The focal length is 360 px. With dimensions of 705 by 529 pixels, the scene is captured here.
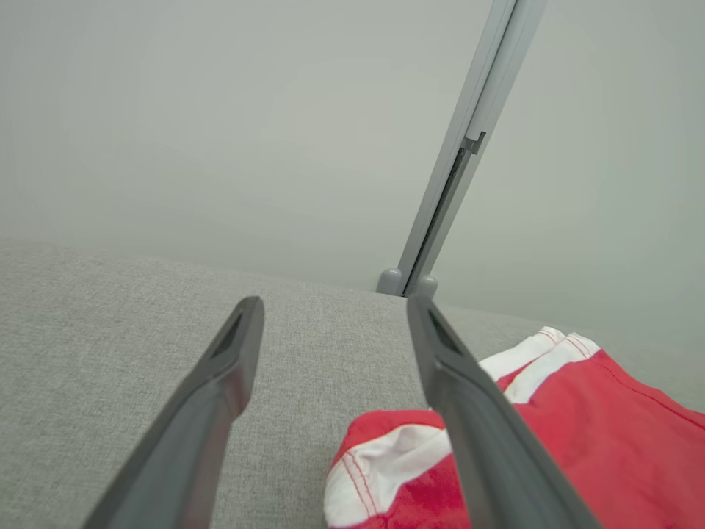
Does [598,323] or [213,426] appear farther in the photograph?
[598,323]

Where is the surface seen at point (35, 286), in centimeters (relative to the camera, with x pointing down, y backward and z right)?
(1.5, -24.3, -22.4)

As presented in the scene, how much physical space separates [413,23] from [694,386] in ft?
1.759

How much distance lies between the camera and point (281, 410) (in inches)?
7.63

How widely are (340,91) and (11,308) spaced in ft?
1.543

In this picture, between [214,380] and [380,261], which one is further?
[380,261]

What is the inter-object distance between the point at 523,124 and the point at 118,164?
640mm

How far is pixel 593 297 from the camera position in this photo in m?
0.745

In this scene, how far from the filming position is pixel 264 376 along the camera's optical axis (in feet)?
0.700

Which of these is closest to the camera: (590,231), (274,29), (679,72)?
(274,29)

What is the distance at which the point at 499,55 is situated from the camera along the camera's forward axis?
53.4cm

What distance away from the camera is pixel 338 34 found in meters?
0.503

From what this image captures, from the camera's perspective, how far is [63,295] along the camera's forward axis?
241 mm

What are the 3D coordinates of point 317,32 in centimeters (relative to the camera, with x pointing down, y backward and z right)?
(-31.6, -49.9, -4.8)

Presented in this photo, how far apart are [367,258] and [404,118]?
0.246 metres

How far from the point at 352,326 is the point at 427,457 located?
0.150 m

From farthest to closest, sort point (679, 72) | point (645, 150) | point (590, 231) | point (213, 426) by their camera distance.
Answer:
point (590, 231) > point (645, 150) > point (679, 72) > point (213, 426)

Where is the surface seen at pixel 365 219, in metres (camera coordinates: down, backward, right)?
(-0.079, -0.638, 0.022)

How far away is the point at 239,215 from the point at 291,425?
491mm

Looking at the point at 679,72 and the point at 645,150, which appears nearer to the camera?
the point at 679,72

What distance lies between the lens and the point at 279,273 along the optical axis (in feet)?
2.221

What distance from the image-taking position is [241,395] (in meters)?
0.081

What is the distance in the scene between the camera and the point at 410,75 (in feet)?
1.750
